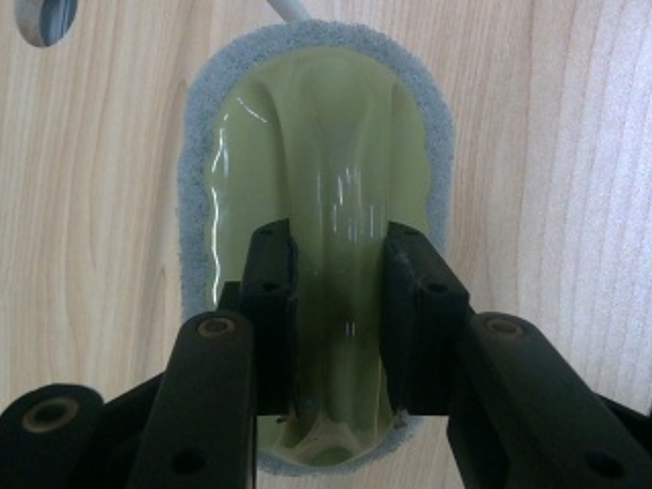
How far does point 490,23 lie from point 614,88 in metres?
0.05

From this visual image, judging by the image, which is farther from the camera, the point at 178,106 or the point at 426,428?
the point at 178,106

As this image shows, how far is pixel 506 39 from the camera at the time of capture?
0.608 feet

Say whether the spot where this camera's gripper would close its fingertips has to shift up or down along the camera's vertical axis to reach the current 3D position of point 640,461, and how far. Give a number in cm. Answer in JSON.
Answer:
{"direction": "down", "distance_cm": 1.6}

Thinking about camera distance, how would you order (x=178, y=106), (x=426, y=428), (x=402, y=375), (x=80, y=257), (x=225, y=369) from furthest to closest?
(x=80, y=257), (x=178, y=106), (x=426, y=428), (x=402, y=375), (x=225, y=369)

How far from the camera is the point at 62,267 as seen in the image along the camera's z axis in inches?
9.79

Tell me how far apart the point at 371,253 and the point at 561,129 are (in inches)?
5.01

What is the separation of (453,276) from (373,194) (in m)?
0.03

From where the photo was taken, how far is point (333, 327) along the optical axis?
95 mm

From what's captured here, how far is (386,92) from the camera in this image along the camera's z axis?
104 mm

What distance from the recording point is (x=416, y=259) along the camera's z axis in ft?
0.29

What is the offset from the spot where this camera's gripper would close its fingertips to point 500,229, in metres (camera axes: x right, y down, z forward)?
(0.071, -0.014, 0.075)

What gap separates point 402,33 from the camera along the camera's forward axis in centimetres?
19.6

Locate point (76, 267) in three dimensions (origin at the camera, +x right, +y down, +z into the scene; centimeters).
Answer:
(-14.5, 1.4, 24.6)

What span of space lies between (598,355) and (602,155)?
0.08m

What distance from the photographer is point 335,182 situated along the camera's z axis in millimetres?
96

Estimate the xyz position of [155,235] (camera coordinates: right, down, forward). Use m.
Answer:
(-0.091, -0.005, 0.230)

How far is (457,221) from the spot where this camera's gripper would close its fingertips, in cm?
9.8

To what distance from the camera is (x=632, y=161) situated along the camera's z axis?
175 millimetres

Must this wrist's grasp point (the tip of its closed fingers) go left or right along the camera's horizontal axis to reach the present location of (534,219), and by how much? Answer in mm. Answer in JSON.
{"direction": "right", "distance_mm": 83}

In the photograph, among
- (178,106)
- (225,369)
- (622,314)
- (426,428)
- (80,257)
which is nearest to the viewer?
(225,369)

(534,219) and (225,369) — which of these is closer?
(225,369)

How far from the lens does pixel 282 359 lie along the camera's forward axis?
0.259 ft

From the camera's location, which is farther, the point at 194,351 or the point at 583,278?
the point at 583,278

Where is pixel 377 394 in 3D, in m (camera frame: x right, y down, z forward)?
(0.011, 0.033, 0.099)

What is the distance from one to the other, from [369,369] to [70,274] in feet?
0.72
